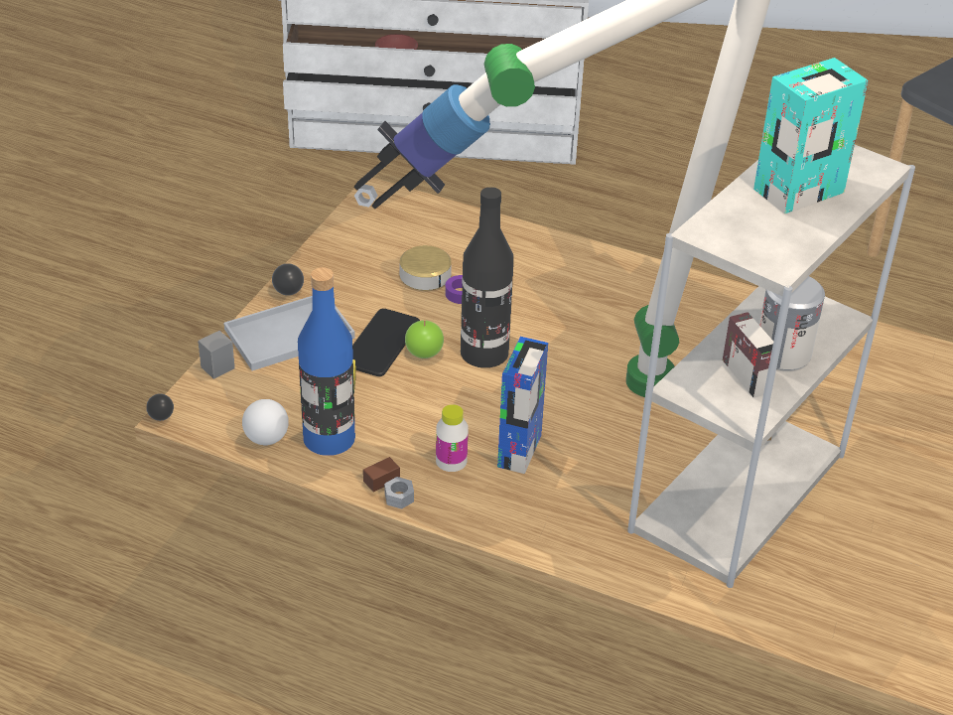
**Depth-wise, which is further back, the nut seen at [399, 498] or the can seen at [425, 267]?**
can

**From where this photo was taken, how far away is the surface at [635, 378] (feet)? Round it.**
8

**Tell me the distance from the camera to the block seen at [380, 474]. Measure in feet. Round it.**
7

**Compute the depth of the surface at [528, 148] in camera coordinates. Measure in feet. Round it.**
13

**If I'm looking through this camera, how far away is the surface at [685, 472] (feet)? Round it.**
7

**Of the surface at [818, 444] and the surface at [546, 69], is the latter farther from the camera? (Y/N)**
N

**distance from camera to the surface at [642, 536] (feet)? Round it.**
7

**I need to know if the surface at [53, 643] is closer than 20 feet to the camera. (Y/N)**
Y

